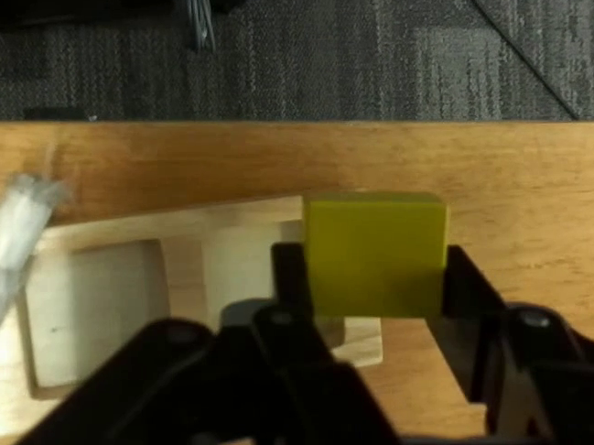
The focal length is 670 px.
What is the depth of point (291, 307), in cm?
13.3
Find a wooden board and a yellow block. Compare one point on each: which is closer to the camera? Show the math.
Wooden board: at (124, 271), depth ≈ 19.0 cm
Yellow block: at (377, 232), depth ≈ 15.1 cm
Depths: 15.1 < 19.0
Closer: yellow block
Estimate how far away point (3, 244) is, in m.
0.162
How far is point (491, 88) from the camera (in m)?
1.233
